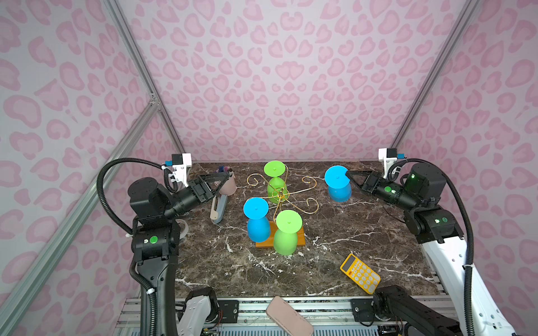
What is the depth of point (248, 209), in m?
0.63
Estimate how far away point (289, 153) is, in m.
1.22
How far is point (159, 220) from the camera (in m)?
0.45
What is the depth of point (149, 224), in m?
0.45
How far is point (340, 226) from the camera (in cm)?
96.4
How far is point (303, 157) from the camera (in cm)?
123.9
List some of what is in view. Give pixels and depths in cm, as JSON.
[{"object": "gold wire glass rack", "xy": [282, 194], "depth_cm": 68.7}, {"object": "orange wooden rack base", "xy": [301, 236], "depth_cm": 91.8}]
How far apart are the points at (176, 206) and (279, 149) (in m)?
0.78
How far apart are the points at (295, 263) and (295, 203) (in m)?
0.29
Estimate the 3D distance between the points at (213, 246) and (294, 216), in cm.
47.8
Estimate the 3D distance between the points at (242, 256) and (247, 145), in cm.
59.2
